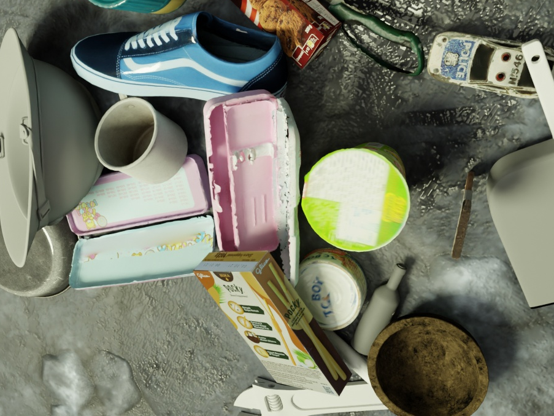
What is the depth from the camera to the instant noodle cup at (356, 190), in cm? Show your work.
Edges: (301, 197), (410, 197)
Real span parallel to the image plane ≈ 10.7 cm
Span in the image = 410 − 301 = 109 px
Focal length ≈ 560 px
Depth = focal length × real span / span in the image = 560 × 10.7 / 109 = 55.0 cm
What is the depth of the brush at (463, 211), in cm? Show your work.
Edges: (473, 171), (455, 259)
Real span parallel to the image plane ≈ 8.1 cm
Span in the image = √((473 − 455)² + (259 − 171)²) = 90 px
Depth = focal length × real span / span in the image = 560 × 8.1 / 90 = 50.4 cm
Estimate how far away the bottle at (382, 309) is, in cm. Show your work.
Edges: (404, 264), (358, 352)
Real span parallel to the image plane ≈ 11.1 cm
Span in the image = √((404 − 358)² + (352 − 264)²) = 99 px
Depth = focal length × real span / span in the image = 560 × 11.1 / 99 = 62.8 cm
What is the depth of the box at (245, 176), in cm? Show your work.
Edges: (278, 97), (293, 284)
Real span parallel to the image plane ≈ 19.0 cm
Span in the image = √((293 − 278)² + (284 − 97)²) = 188 px
Depth = focal length × real span / span in the image = 560 × 19.0 / 188 = 56.6 cm
